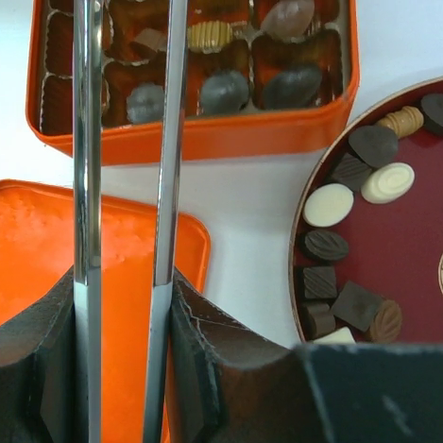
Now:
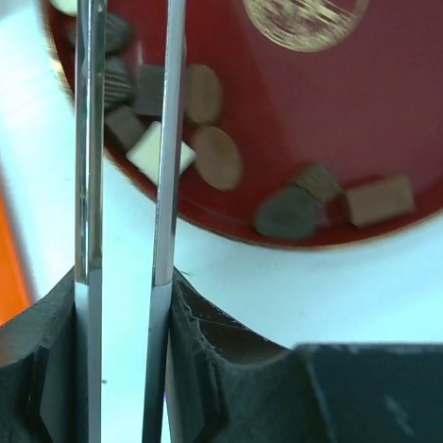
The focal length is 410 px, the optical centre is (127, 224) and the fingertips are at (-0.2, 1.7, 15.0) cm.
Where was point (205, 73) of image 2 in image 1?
[396, 309]
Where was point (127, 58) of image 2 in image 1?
[340, 271]
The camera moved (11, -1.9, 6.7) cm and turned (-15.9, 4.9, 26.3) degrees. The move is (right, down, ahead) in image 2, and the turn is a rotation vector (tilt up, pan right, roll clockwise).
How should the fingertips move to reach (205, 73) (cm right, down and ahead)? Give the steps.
Same point in image 1: (396, 309)
Lens distortion: small
Without the rotation = (396, 309) rotated by (15.9, -4.9, -26.3) degrees = (338, 80)
Parallax in x = 338 − 205 = 133 px
Pixels from centre = 338 − 127 = 211 px
Depth = (focal length × move right − pixels from centre × move ahead) ÷ parallax = (410 × 11 − 211 × 6.7) ÷ 133 = (4510 − 1413.7) ÷ 133 = 3096.3 ÷ 133 = 23.3 cm
Right of the camera = (x − centre x) × depth ÷ focal length = (205 − 127) × 23.3 ÷ 410 = 4.4 cm
Down from the camera = (y − centre y) × depth ÷ focal length = (73 − 224) × 23.3 ÷ 410 = -8.6 cm
Offset = (right, down, depth) − fingertips = (4.4, -8.6, 23.3) − (-0.2, 1.7, 15.0) = (4.6, -10.3, 8.3) cm
Is that point where the fingertips would close? no
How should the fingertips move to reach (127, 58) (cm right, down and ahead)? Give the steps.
Same point in image 1: (340, 271)
Lens distortion: small
Without the rotation = (340, 271) rotated by (15.9, -4.9, -26.3) degrees = (278, 69)
Parallax in x = 278 − 127 = 151 px
Pixels from centre = 278 − 127 = 151 px
Depth = (focal length × move right − pixels from centre × move ahead) ÷ parallax = (410 × 11 − 151 × 6.7) ÷ 151 = (4510 − 1011.7) ÷ 151 = 3498.3 ÷ 151 = 23.2 cm
Right of the camera = (x − centre x) × depth ÷ focal length = (127 − 127) × 23.2 ÷ 410 = 0.0 cm
Down from the camera = (y − centre y) × depth ÷ focal length = (58 − 224) × 23.2 ÷ 410 = -9.4 cm
Offset = (right, down, depth) − fingertips = (0.0, -9.4, 23.2) − (-0.2, 1.7, 15.0) = (0.2, -11.1, 8.2) cm
Is that point where the fingertips would close? no
